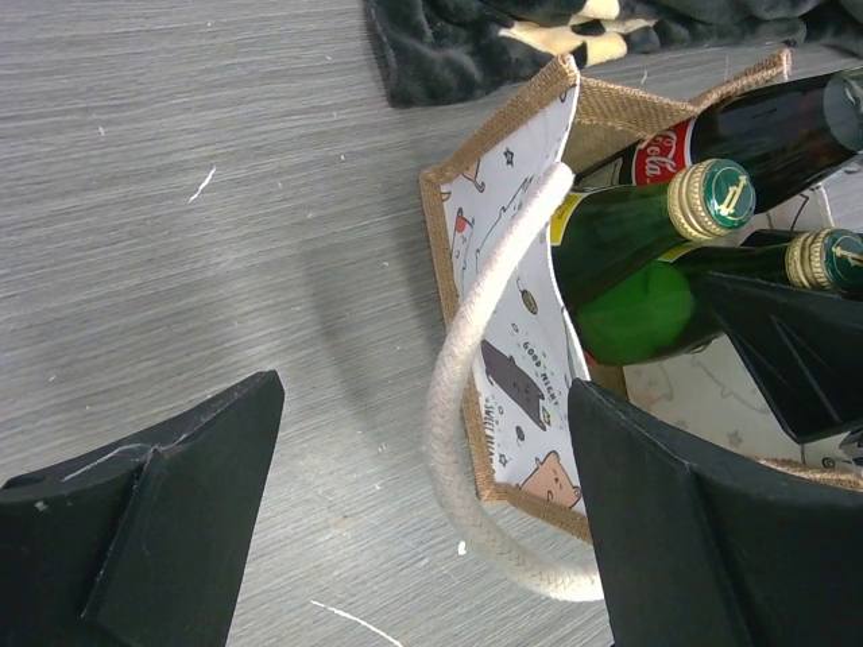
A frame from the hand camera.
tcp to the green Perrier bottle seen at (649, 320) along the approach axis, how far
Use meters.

around 0.09 meters

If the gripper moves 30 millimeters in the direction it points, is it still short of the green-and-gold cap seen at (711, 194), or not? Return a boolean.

true

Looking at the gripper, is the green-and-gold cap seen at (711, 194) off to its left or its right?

right

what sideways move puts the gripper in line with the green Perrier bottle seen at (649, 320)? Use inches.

right by 4 inches

